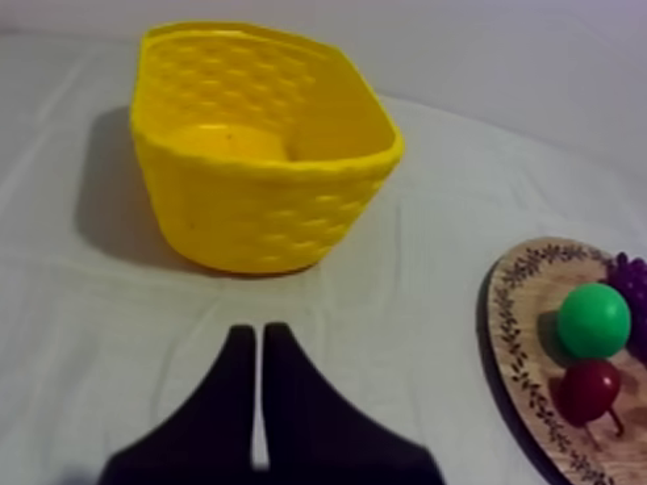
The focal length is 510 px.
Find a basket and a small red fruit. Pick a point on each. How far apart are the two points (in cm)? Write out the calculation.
Basket: pixel (266, 197), depth ≈ 31.0 cm
Small red fruit: pixel (591, 391), depth ≈ 30.3 cm
Offset in the image plane ≈ 27.7 cm
Depth offset = 31.0 - 30.3 = 0.7 cm
Total distance = √(offset in the image plane² + depth offset²) = √(27.7² + 0.7²) = 27.7 cm
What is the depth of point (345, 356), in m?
0.346
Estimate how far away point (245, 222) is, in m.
0.326
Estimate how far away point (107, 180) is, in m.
0.443
